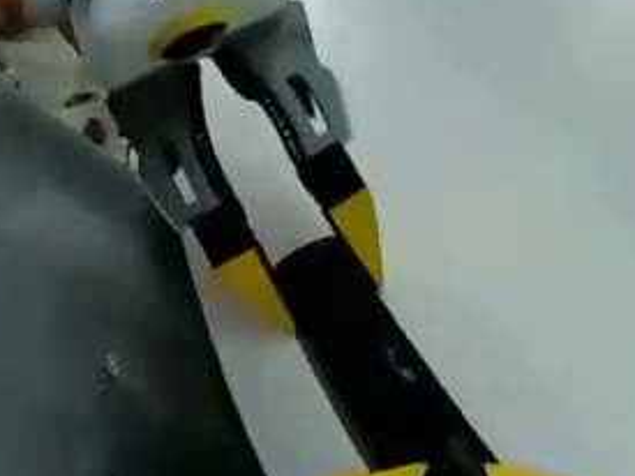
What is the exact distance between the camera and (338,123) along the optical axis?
0.190 meters

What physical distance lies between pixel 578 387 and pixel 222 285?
183 mm

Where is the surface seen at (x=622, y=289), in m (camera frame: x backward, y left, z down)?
(-0.183, -0.132, 0.024)

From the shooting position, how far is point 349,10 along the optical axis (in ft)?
1.542

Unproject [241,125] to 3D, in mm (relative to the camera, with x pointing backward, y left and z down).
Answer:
(-366, 61, -84)

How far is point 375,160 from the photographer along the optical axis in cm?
29.1

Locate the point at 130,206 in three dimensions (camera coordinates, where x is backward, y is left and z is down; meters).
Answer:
(-0.305, 0.125, -0.019)

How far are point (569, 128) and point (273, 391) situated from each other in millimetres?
223

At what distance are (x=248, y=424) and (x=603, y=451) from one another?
146mm

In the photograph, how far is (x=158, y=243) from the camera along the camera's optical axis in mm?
303

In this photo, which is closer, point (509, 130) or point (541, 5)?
point (509, 130)

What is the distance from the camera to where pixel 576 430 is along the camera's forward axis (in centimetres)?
15.4

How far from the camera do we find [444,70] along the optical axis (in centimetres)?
33.9

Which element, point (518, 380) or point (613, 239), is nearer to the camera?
point (518, 380)

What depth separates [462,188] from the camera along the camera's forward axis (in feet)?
0.835

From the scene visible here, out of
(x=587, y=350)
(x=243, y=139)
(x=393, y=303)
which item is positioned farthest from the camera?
(x=243, y=139)

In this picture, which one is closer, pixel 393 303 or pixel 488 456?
pixel 488 456

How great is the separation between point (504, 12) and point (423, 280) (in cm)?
29.8

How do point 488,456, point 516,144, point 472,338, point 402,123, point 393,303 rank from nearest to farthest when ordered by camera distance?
1. point 488,456
2. point 472,338
3. point 393,303
4. point 516,144
5. point 402,123

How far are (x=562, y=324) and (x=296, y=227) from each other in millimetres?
150

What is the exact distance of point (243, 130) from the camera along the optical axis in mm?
360

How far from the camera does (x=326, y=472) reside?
17.7 cm

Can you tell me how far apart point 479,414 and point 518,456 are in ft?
0.076
